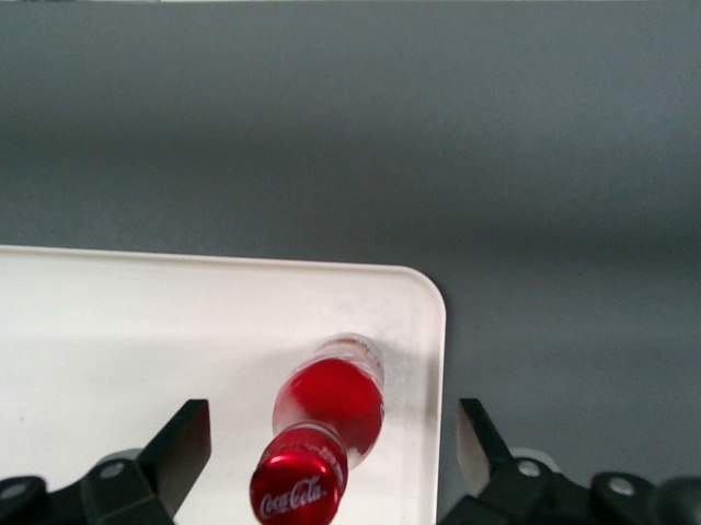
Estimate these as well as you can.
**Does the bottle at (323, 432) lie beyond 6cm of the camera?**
yes

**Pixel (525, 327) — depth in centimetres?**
31cm

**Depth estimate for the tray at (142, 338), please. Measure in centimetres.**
31cm

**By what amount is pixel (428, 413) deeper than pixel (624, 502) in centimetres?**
22cm

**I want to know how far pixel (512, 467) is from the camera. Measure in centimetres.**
10cm

